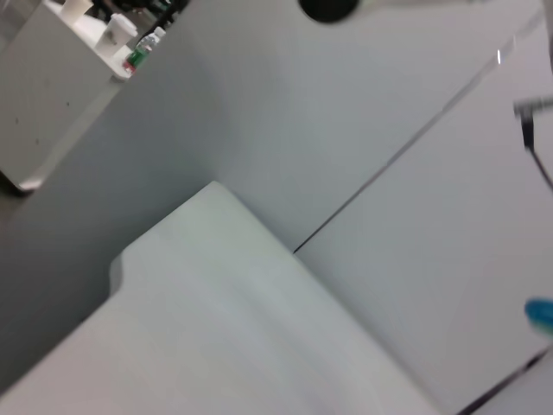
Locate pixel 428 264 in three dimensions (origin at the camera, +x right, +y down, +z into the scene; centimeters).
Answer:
(24.6, 9.5, 88.6)

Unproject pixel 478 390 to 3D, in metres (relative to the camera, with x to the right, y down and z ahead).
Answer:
(0.336, 0.312, 0.907)

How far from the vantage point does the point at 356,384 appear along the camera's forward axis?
2.357 ft

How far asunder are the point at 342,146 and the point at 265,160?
0.130m

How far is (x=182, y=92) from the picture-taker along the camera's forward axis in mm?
846

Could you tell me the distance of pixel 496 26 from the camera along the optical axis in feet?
2.569

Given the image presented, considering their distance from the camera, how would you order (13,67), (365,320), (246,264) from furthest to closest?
(13,67) > (365,320) > (246,264)

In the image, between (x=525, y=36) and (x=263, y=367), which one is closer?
(x=263, y=367)

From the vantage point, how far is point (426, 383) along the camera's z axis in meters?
0.927

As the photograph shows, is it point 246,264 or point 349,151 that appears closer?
point 246,264

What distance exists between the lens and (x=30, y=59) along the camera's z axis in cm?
147.8

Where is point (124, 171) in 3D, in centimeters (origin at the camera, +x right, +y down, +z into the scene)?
(-26.6, -6.2, 88.8)

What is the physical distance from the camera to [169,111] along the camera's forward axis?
2.805ft

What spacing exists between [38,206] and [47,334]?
247mm

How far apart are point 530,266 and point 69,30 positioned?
50.76 inches

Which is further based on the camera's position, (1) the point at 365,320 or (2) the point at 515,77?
(1) the point at 365,320

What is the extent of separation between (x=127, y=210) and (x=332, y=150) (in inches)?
14.38

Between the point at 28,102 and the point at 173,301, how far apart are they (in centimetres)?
126.5

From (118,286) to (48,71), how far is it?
1.242 metres

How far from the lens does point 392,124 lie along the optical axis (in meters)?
0.844

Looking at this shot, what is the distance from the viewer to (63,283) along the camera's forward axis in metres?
0.949

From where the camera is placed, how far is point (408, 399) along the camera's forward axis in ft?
2.823

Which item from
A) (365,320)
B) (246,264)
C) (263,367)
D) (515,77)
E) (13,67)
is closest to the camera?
(263,367)
